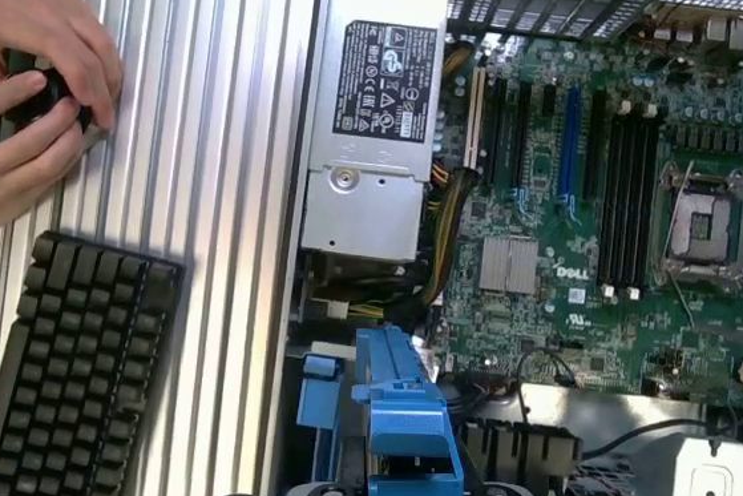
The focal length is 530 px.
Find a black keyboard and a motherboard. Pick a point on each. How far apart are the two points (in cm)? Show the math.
Black keyboard: pixel (97, 305), depth ≈ 41.2 cm
Motherboard: pixel (620, 248), depth ≈ 41.6 cm
Gap in the image plane ≈ 41.8 cm
Depth gap = 41.6 − 41.2 = 0.4 cm
Distance = √(gap in the image plane² + depth gap²) = √(41.8² + 0.4²) = 41.8 cm
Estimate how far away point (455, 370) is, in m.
0.418
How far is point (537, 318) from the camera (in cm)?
41.8
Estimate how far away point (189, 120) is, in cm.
45.3
